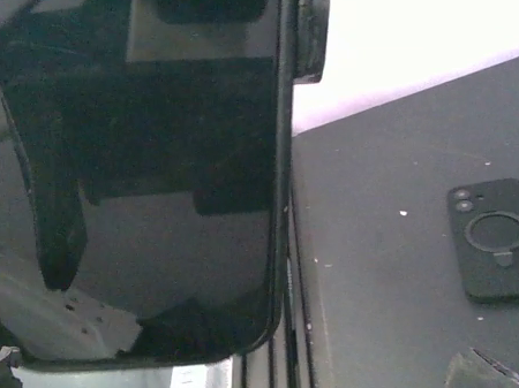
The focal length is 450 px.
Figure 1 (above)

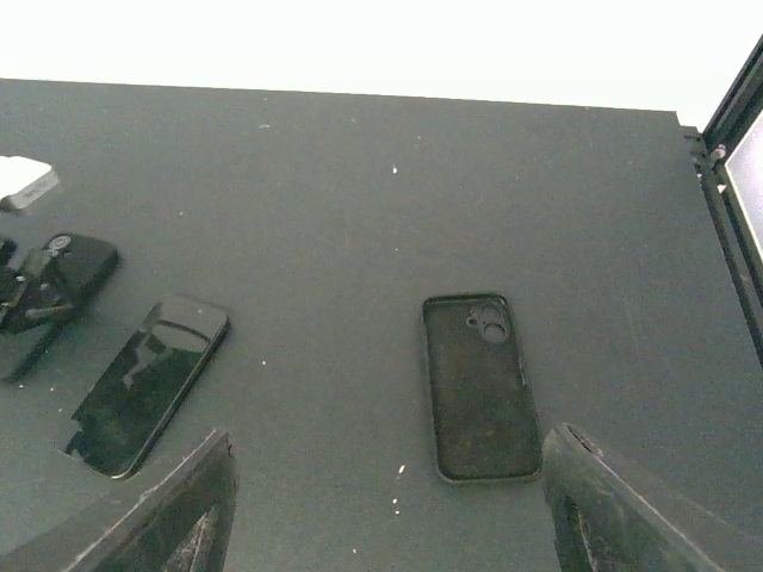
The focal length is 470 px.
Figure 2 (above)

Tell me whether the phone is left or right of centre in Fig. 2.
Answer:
left
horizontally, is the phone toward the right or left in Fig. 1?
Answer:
right
